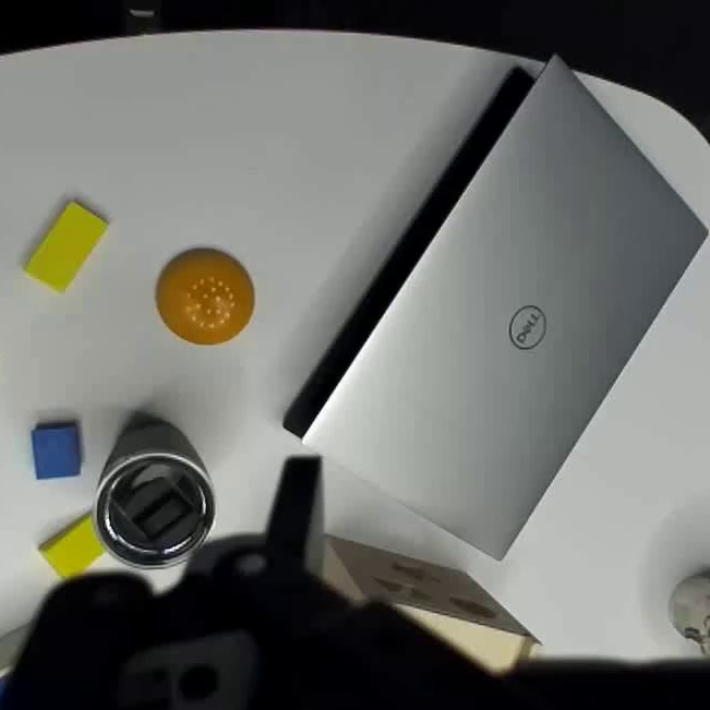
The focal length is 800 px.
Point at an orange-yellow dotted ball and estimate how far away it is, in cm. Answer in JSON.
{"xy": [202, 285], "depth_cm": 58.2}
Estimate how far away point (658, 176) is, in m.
0.66
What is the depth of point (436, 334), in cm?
61.3
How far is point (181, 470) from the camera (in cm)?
47.2
